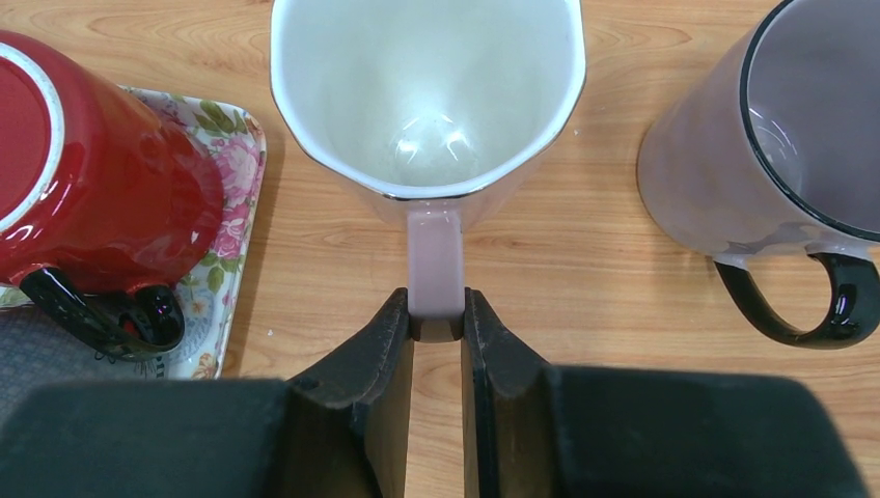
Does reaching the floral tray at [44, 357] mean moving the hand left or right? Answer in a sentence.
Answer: That's left.
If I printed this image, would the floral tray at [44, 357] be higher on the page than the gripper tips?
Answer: Nope.
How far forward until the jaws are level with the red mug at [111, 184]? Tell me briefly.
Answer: 0.028 metres along the approach axis.
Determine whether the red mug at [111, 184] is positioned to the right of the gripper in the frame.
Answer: nope
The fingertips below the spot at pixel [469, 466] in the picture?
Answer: Nope.
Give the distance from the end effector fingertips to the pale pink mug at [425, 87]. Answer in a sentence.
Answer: The pale pink mug at [425, 87] is 0.083 metres away.
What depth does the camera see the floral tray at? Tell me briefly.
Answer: Somewhere near 0.152 metres.
